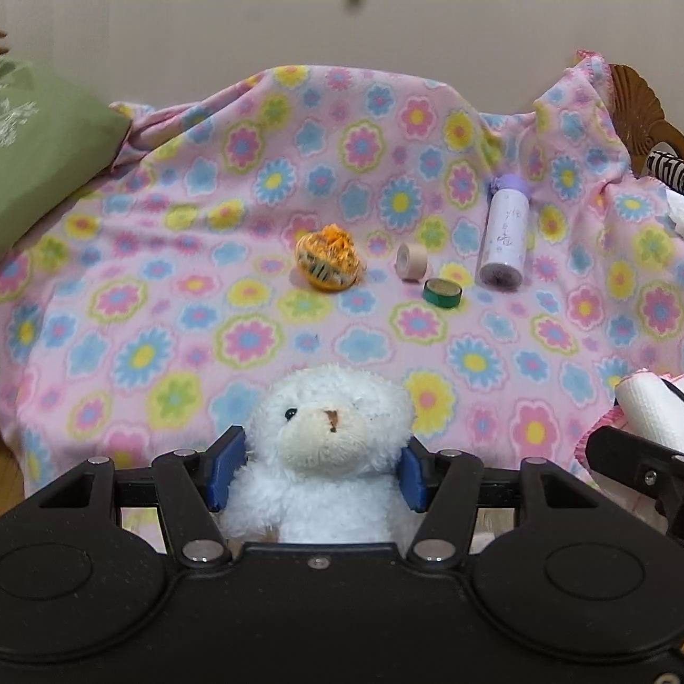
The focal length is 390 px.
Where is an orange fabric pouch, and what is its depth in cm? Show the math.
Location: (330, 262)
Edge pixels: (316, 231), (341, 290)
Size in the image = √((341 − 316)² + (290 − 231)²) = 64 px
Physical size ≈ 7.8 cm
Depth = focal length × physical size / size in the image = 390 × 7.8 / 64 = 47.5 cm
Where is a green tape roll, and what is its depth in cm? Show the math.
Location: (443, 292)
Edge pixels: (423, 289), (461, 298)
Size in the image = √((461 − 423)² + (298 − 289)²) = 39 px
Physical size ≈ 4.8 cm
Depth = focal length × physical size / size in the image = 390 × 4.8 / 39 = 48.0 cm
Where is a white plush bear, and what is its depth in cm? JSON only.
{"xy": [325, 448], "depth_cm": 11.3}
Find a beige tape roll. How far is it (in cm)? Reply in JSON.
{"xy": [410, 262], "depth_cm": 47.7}
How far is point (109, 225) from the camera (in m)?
0.461
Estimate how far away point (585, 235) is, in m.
0.467
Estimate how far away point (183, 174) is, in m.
0.542
